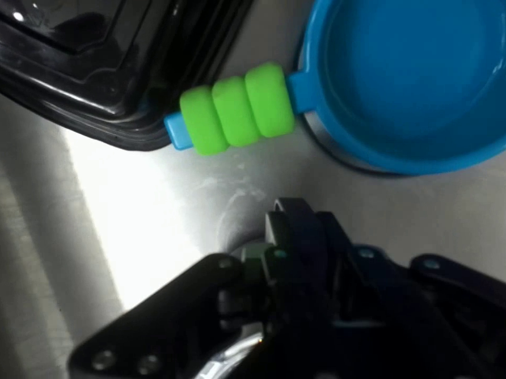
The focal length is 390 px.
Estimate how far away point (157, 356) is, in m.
0.09
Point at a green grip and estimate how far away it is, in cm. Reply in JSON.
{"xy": [237, 108], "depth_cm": 17.9}
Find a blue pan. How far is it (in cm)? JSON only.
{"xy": [415, 78], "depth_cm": 20.9}
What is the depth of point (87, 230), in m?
0.24
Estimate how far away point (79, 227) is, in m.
0.24
